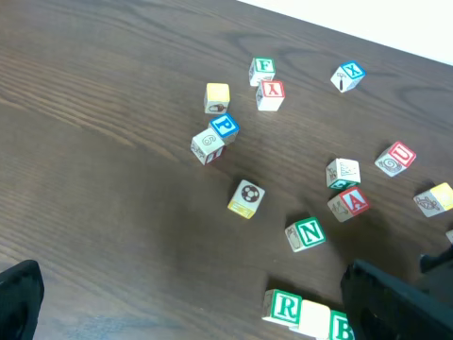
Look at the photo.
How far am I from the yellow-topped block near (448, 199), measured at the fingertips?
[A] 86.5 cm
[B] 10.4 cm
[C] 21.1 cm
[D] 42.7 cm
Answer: [D]
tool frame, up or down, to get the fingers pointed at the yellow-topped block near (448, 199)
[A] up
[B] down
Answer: [B]
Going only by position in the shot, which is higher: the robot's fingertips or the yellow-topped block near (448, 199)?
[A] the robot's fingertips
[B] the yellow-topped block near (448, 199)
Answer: [B]
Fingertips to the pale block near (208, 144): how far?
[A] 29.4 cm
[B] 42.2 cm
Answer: [A]
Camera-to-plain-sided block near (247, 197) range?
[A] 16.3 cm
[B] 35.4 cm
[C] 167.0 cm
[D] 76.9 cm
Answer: [B]
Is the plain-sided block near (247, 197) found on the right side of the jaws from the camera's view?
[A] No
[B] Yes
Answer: [B]
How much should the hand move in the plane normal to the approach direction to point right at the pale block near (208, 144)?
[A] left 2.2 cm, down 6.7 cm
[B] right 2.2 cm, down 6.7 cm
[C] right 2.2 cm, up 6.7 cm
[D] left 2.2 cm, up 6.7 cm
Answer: [B]
